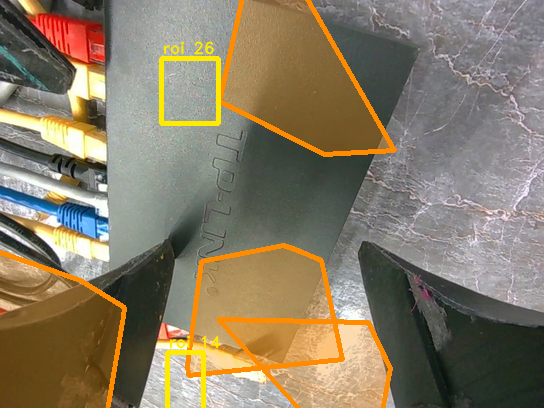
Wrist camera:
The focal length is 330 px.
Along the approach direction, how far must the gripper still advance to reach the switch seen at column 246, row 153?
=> 1.3 cm.
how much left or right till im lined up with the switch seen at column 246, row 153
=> Left 0.7 cm.
